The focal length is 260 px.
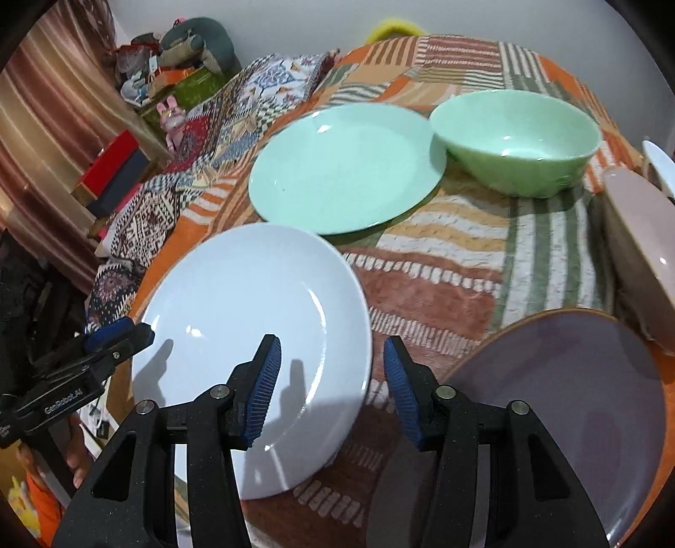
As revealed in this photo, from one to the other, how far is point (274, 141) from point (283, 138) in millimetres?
11

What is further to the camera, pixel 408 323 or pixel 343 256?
pixel 343 256

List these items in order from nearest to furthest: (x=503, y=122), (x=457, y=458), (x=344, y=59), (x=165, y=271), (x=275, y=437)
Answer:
1. (x=457, y=458)
2. (x=275, y=437)
3. (x=503, y=122)
4. (x=165, y=271)
5. (x=344, y=59)

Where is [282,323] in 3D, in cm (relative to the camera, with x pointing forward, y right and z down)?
(16.2, -3.0, 2.7)

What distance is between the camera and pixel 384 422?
0.395 feet

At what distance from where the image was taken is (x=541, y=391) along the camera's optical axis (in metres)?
0.086

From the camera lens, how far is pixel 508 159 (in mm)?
112

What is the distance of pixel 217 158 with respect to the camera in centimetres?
51.0

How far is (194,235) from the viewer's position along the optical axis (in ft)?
0.990

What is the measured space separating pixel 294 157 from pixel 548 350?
0.268m

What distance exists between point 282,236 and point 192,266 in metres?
0.088

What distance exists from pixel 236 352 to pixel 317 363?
0.061 metres

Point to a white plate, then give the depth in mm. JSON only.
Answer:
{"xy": [253, 329], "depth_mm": 168}

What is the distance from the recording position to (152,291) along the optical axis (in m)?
0.251

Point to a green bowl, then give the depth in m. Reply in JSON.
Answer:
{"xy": [517, 139], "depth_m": 0.167}

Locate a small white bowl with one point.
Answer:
(660,162)

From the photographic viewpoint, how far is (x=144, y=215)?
521 mm

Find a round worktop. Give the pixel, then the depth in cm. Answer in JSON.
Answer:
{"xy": [443, 270], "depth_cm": 14.2}

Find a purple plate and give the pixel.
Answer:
(570, 388)

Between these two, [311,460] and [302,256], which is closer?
[311,460]

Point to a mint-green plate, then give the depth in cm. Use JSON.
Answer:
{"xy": [346, 169], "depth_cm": 22.0}

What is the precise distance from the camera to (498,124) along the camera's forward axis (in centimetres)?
17.2

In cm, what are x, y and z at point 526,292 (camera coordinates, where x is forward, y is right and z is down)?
(11.3, 10.7, 0.7)
